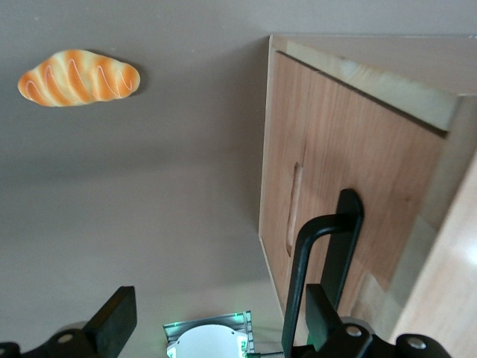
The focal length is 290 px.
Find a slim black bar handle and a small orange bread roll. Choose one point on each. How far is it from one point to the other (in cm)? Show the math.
Slim black bar handle: pixel (343, 225), depth: about 19.0 cm
Small orange bread roll: pixel (77, 77), depth: about 33.2 cm
Offset across the image: about 29.8 cm
Depth offset = 33.2 - 19.0 = 14.2 cm
Distance = sqrt(offset across the image^2 + depth offset^2) = sqrt(29.8^2 + 14.2^2) = 33.0 cm
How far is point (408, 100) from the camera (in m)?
0.13
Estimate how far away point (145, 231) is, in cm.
50.3
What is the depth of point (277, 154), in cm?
38.3
